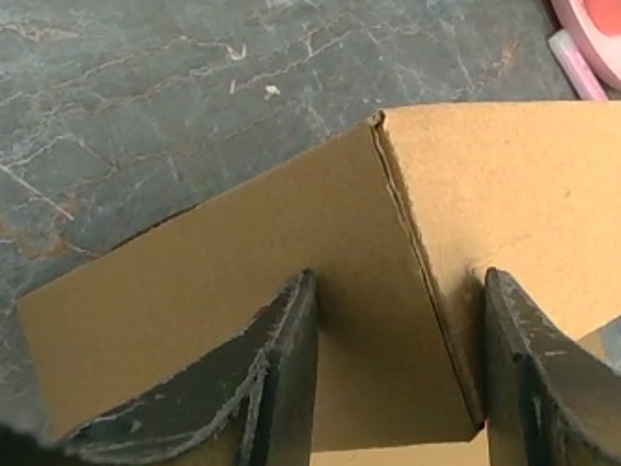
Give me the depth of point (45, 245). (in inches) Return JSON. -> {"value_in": 10.8}
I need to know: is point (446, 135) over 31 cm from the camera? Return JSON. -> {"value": false}
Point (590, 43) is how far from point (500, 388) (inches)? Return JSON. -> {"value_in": 20.2}
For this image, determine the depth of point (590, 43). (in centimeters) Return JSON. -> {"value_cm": 55.2}
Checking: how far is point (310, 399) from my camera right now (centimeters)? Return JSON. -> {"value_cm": 12.5}
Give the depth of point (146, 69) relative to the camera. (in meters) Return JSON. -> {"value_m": 0.318}
